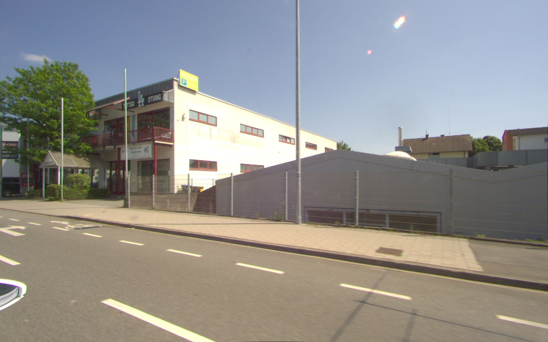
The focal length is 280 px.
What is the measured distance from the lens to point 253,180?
659 inches

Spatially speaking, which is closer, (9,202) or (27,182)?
(9,202)

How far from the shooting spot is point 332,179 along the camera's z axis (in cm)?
1417

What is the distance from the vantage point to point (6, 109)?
71.6ft

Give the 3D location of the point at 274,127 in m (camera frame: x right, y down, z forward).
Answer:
(-0.01, -5.71, 34.33)

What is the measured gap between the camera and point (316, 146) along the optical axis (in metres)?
45.7

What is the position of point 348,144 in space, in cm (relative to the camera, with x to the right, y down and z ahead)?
(1451, -594, 5474)

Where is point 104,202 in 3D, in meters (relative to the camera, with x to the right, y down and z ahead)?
(-10.43, 1.58, 17.22)

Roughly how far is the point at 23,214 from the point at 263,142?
74.3ft

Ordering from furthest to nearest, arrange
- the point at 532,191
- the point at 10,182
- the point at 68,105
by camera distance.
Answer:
the point at 10,182 > the point at 68,105 > the point at 532,191

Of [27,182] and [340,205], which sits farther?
[27,182]

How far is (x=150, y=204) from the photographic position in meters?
16.1

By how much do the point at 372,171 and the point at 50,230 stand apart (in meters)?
12.5

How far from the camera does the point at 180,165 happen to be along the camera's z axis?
22268 mm

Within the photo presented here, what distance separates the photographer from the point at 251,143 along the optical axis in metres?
30.3

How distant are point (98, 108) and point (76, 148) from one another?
3.71m

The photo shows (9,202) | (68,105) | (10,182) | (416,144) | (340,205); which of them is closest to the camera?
(340,205)

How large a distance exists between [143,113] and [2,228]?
16.9 metres

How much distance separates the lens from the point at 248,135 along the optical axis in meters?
29.8

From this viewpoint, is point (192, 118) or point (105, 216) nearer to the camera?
point (105, 216)

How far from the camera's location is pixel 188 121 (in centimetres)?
2295

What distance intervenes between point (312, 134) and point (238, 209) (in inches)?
1147

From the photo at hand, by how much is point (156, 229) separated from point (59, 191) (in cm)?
1566
